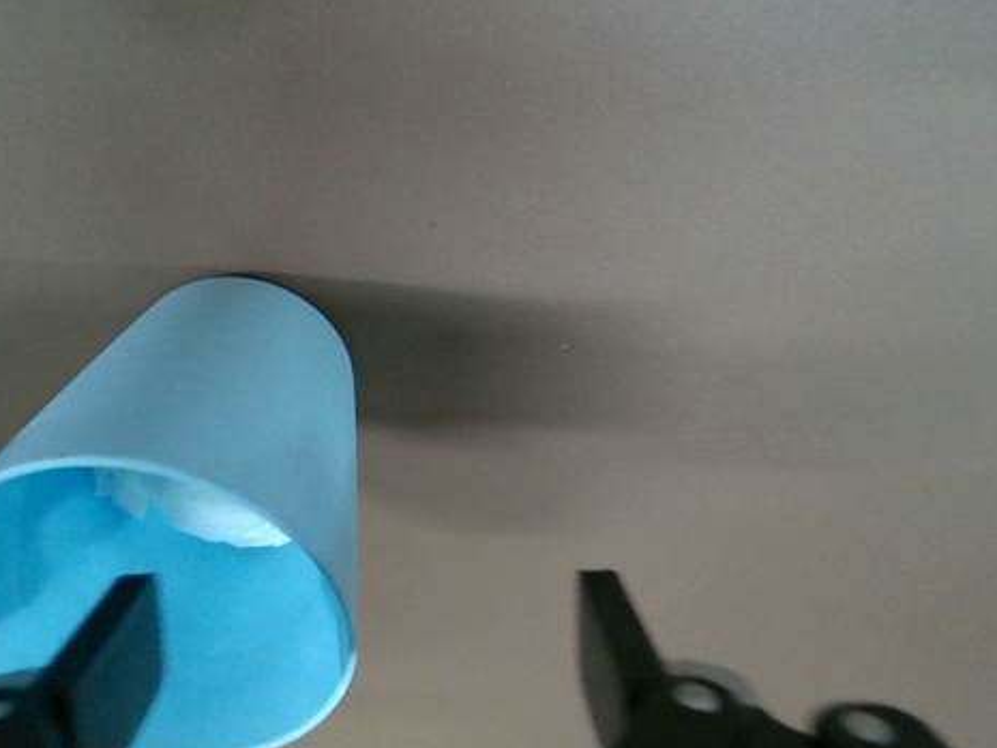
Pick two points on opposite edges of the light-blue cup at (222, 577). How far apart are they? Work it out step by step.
Physical size ≈ 7.3 cm
Edge pixels: (50, 404), (342, 697)
Size in the image = sqrt((342 - 50)^2 + (697 - 404)^2) = 414 px
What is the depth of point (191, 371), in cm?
15.6
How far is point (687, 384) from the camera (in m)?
0.211
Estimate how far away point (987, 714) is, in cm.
26.4
